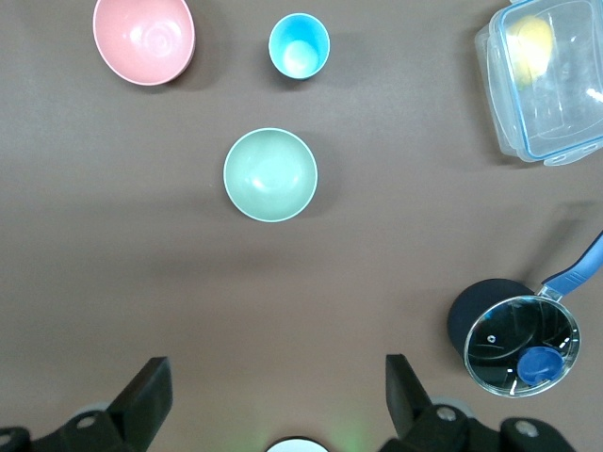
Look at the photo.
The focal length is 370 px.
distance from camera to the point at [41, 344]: 661 mm.
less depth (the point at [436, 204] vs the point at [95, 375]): The point at [436, 204].
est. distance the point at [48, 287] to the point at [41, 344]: 116 mm.
